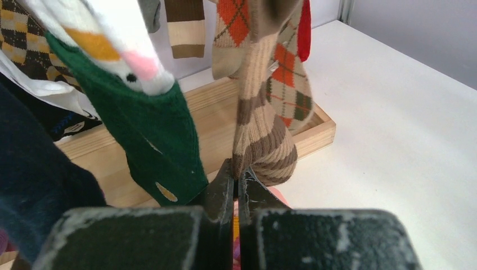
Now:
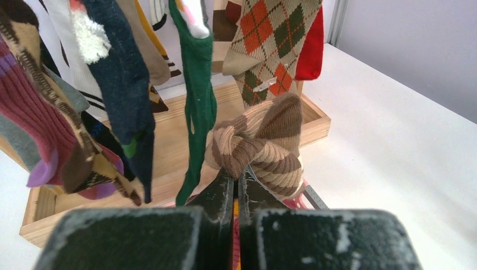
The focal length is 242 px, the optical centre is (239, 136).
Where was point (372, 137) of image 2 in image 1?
[388, 141]
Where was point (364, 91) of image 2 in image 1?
[380, 80]
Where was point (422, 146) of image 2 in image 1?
[453, 152]
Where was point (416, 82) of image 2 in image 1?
[447, 64]
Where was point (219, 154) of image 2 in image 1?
moved
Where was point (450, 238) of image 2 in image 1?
out of view
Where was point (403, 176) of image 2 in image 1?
[428, 195]
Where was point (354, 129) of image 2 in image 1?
[366, 131]
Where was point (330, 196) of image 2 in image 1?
hidden
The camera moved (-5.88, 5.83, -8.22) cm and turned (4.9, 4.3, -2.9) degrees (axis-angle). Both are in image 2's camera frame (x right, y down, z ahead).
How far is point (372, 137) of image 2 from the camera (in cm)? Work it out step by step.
In image 1: (388, 141)
Lens distortion: small
Corrected for the turn = (388, 141) rotated by (-4.9, -4.3, 2.9) degrees = (364, 168)
Disparity in y = 168 - 137 = 31 px
Pixels from centre = 168 - 136 = 32 px
Depth = (focal length * move down - pixels from centre * move ahead) / disparity = (242 * 5.83 - 32 * (-8.22)) / 31 = (1410.86 - (-263.04)) / 31 = 1673.9 / 31 = 54.0 cm
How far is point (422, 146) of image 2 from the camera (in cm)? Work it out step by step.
In image 1: (453, 152)
Lens distortion: small
Corrected for the turn = (453, 152) rotated by (-4.9, -4.3, 2.9) degrees = (423, 181)
Disparity in y = 181 - 146 = 35 px
Pixels from centre = 181 - 136 = 45 px
Depth = (focal length * move down - pixels from centre * move ahead) / disparity = (242 * 5.83 - 45 * (-8.22)) / 35 = (1410.86 - (-369.9)) / 35 = 1780.76 / 35 = 50.9 cm
